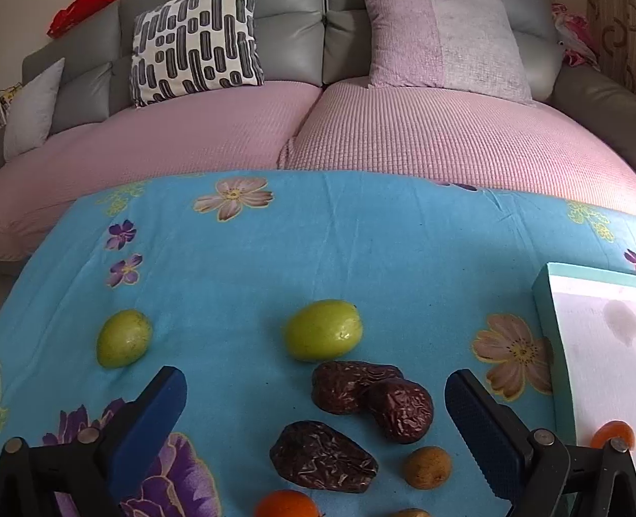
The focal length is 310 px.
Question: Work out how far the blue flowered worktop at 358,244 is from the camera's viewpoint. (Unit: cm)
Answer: Roughly 26.7cm from the viewpoint.

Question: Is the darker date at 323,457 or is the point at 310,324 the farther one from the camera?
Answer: The point at 310,324.

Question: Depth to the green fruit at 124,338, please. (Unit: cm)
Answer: I'd estimate 18.7cm.

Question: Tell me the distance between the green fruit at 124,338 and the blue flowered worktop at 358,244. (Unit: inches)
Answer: Roughly 8.0in in a straight line.

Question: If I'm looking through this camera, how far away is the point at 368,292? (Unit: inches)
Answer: The point at 368,292 sits about 9.1in away.

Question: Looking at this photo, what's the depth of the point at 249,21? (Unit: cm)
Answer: Maybe 64.6cm.

